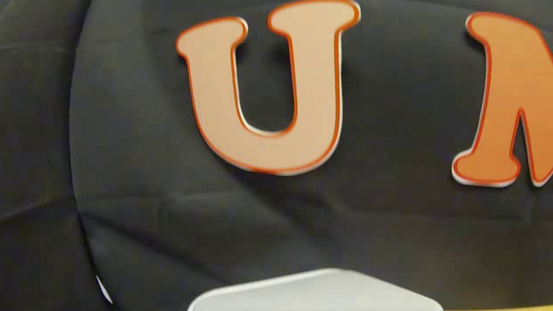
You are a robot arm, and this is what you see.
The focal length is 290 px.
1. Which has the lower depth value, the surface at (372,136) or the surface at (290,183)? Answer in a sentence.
The surface at (372,136) is closest.
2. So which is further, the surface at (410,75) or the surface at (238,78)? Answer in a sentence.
The surface at (238,78) is more distant.
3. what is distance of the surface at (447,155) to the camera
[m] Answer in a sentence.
It's about 0.367 meters away.
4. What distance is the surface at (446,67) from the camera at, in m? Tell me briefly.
Estimated at 0.337 meters.
